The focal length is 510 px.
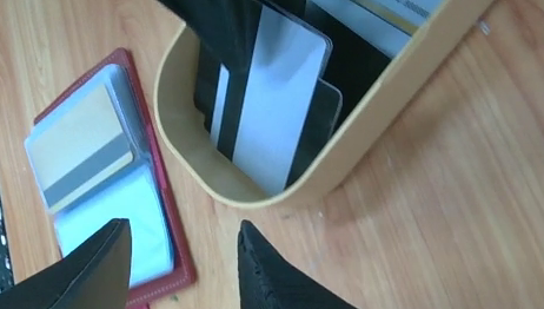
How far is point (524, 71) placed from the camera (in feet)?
0.697

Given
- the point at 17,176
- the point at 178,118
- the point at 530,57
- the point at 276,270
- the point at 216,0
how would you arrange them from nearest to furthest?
the point at 276,270
the point at 216,0
the point at 530,57
the point at 178,118
the point at 17,176

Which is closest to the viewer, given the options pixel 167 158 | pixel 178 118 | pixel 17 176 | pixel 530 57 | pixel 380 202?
pixel 530 57

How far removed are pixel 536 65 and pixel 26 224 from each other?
1.112ft

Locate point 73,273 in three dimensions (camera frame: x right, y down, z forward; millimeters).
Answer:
(-39, 23, 95)

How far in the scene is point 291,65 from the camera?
0.212 metres

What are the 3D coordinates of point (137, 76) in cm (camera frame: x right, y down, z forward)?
(-8.7, -5.1, 32.0)

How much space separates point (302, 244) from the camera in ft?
0.826

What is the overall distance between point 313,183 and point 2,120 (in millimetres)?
303

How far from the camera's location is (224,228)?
275 millimetres

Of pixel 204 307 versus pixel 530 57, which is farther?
pixel 204 307

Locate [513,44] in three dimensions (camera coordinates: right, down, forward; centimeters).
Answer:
(9.4, -4.3, 21.5)

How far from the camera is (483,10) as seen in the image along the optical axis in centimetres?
21.1

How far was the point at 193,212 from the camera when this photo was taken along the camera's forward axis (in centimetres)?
28.6

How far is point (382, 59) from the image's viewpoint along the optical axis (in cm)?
22.2

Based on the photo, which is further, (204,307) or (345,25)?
(204,307)

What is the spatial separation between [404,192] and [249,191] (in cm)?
6.9

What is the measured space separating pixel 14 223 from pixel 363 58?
0.297 m

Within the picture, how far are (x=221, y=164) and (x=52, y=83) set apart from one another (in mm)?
188

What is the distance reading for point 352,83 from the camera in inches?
8.95

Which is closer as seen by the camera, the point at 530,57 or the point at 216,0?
the point at 216,0

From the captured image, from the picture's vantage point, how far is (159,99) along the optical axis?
250 mm

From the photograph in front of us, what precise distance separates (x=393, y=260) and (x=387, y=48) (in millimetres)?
91
